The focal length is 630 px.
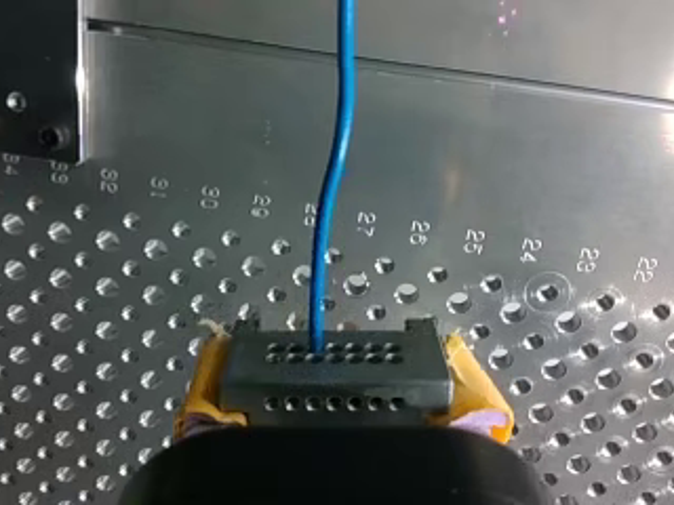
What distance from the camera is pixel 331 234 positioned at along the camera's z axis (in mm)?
238

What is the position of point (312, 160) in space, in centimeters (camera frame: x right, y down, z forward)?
(-0.9, -3.3, 23.0)

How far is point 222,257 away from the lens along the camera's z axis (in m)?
0.247

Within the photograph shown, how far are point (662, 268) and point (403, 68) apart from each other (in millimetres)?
114

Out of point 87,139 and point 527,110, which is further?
point 87,139

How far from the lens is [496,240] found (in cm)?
23.1

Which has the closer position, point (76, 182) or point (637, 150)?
point (637, 150)

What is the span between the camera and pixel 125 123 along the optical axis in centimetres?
23.5

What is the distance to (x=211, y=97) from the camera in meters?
0.227

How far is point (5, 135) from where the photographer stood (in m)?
0.237

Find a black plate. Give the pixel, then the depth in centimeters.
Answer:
(15, 81), 23.0 centimeters

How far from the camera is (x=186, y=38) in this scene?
0.222m

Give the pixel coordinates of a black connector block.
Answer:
(338, 381)

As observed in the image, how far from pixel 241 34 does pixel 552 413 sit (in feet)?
0.604

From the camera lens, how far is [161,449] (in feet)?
0.925

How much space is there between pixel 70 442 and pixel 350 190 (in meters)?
0.178

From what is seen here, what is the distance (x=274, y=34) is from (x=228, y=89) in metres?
0.025

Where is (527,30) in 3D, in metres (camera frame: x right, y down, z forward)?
(0.061, -0.071, 0.207)

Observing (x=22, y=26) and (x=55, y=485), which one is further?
(x=55, y=485)

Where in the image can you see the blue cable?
(333, 198)
